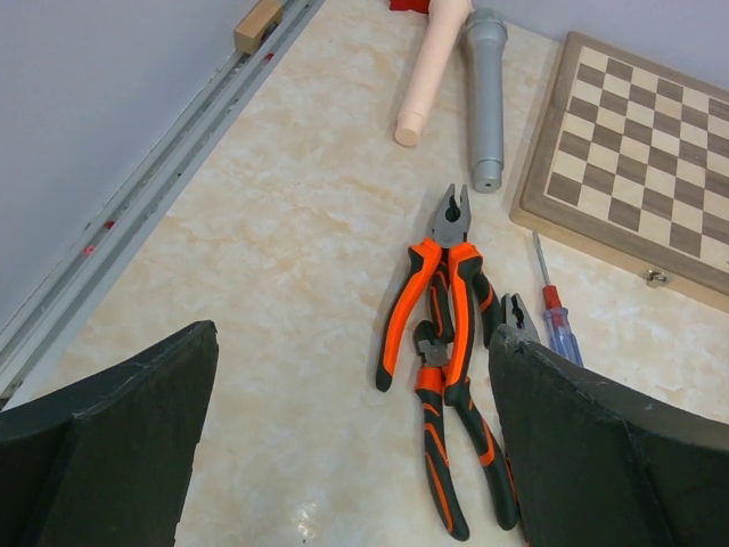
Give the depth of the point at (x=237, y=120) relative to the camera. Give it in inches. 19 inches
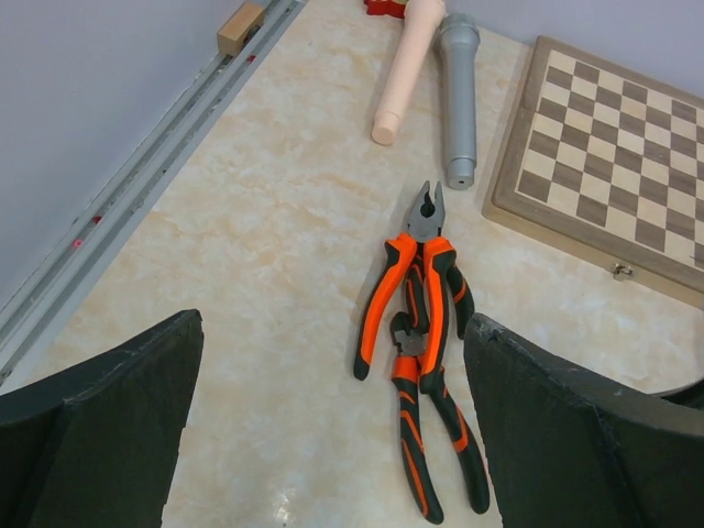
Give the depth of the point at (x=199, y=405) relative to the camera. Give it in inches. 14 inches
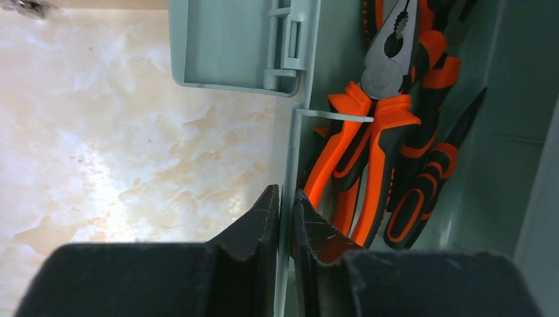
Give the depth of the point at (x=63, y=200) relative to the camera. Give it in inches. 8 inches
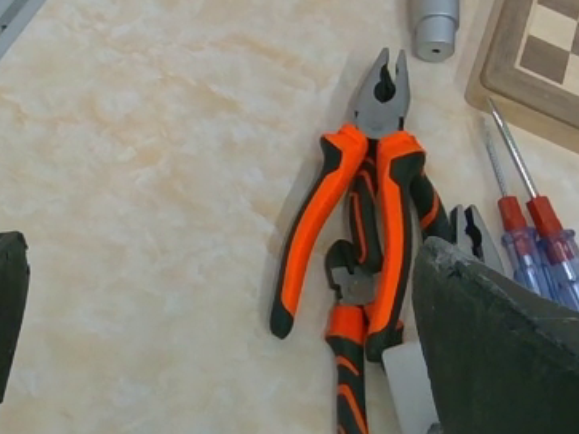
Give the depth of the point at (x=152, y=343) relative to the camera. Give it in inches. 15 inches
